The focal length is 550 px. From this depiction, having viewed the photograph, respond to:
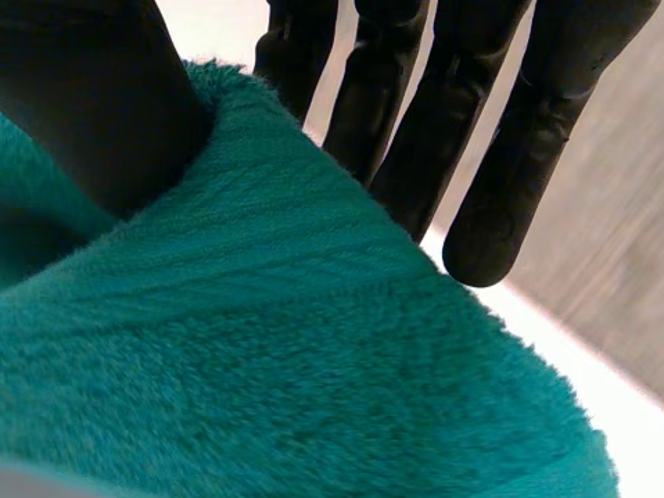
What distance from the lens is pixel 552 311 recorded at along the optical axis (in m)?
0.66

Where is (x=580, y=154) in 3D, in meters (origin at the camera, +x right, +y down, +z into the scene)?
(0.285, -0.108, 0.641)

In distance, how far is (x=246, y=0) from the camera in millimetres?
793

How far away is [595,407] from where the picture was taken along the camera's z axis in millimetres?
501

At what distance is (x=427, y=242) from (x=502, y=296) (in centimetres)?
12.0

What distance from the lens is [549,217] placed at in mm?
663

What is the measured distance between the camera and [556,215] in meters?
0.66

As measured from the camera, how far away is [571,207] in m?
0.65

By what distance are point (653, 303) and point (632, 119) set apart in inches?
7.81

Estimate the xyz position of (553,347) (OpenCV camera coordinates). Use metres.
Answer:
(0.235, 0.105, 0.582)

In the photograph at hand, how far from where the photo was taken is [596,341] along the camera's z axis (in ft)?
2.06

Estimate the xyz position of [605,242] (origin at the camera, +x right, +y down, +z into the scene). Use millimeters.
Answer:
(306, -7, 623)

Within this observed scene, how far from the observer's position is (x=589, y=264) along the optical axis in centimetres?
63.3

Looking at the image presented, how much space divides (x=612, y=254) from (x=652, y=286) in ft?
0.17

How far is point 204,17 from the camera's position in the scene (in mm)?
766
